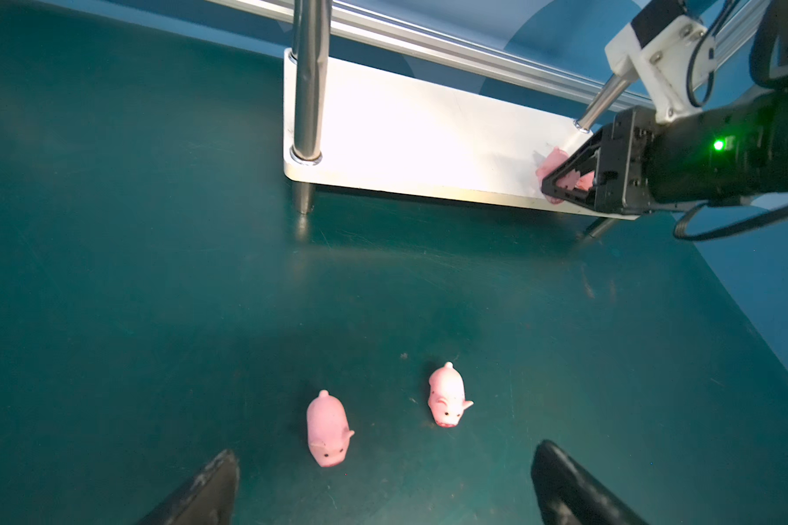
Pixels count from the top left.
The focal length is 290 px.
- From the fingertips, how far forward (along the gripper axis) is the pink pig at (329,434) in inches?
- about 3.4 inches
- How far do I need to slide sideways to line up with the pink pig at (329,434) in inches?
- 1.5 inches left
